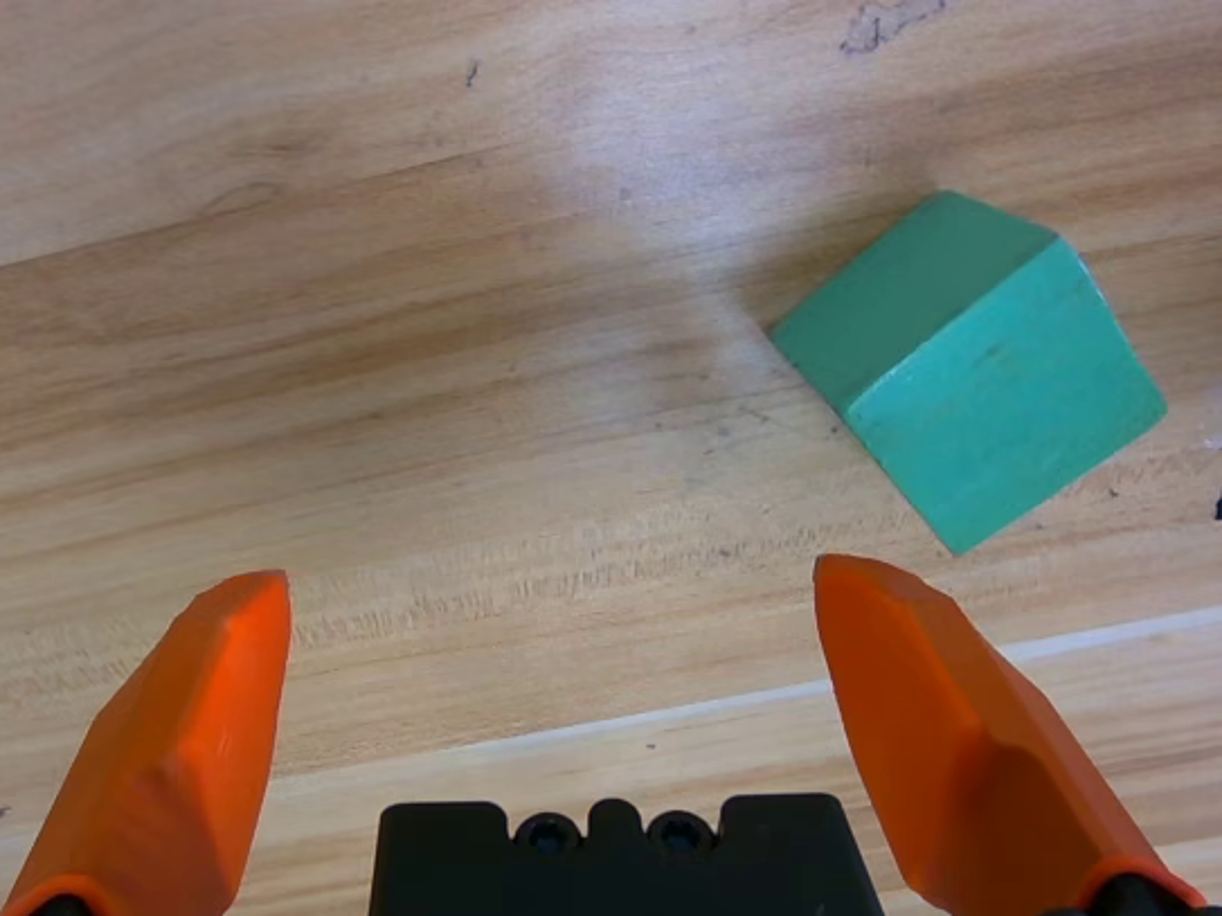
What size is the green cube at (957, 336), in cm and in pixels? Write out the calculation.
Real size: about 5.4 cm
Opposite edges: (880, 241), (1073, 478)
Size in pixels = sqrt((1073 - 880)^2 + (478 - 241)^2) = 306 px
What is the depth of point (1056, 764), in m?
0.087
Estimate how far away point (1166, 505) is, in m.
0.201
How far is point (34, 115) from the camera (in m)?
0.152
